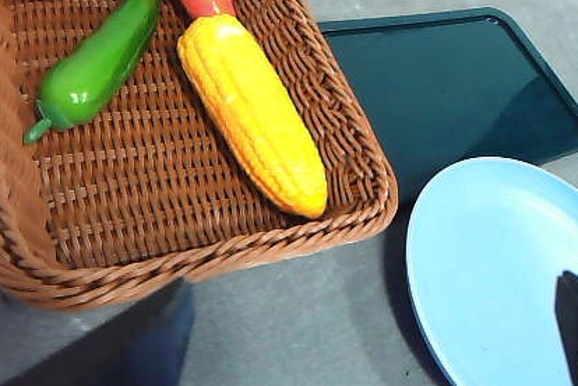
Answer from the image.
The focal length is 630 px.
<question>Along the direction of approach, how far does the green pepper near column 92, row 62 lie ahead of the tips?
(1) 48.0cm (2) 22.6cm</question>
<answer>2</answer>
<question>The gripper must shift which way to line up with the green pepper near column 92, row 62, left or right?
(1) left (2) right</question>
<answer>1</answer>
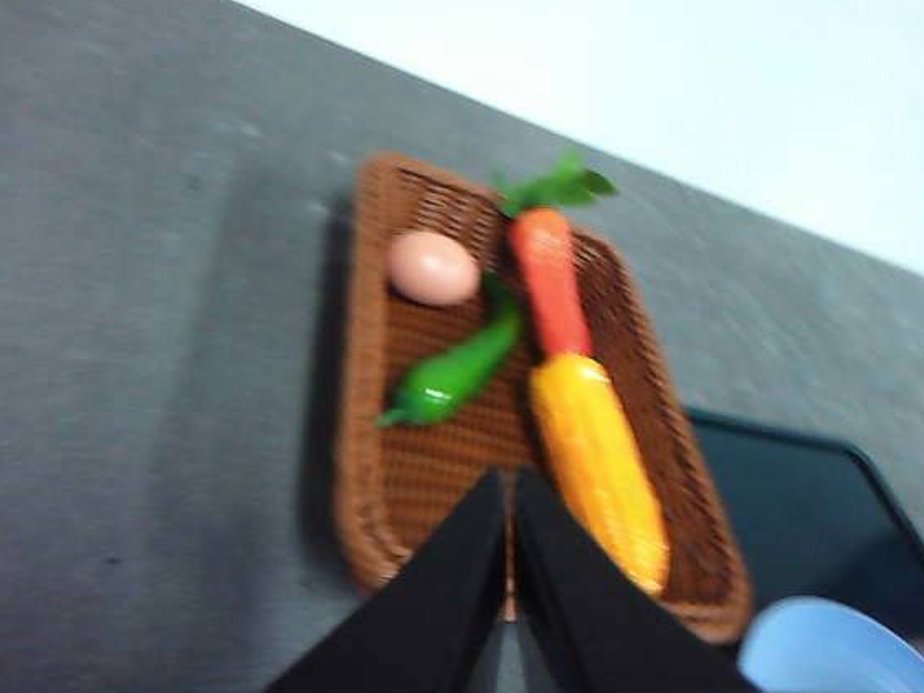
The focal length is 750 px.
<question>Along the direction of approach, how far does the basket near column 397, row 488 lie ahead of the tips?
(1) 10.4cm (2) 19.6cm (3) 36.7cm (4) 5.6cm</question>
<answer>2</answer>
<question>The gripper must shift which way to line up with the basket near column 397, row 488, left or right?
(1) right (2) left</question>
<answer>2</answer>
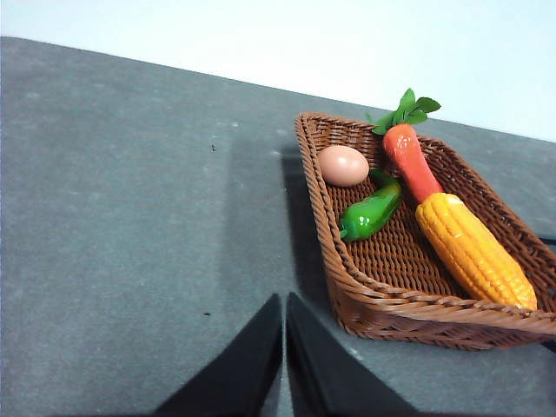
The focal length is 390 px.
<question>Along the direction of approach, how far does the basket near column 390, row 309 lie ahead of the tips?
(1) 5.6cm (2) 8.2cm</question>
<answer>2</answer>
<question>The gripper must shift which way to line up with the basket, left or right?
(1) right (2) left</question>
<answer>1</answer>
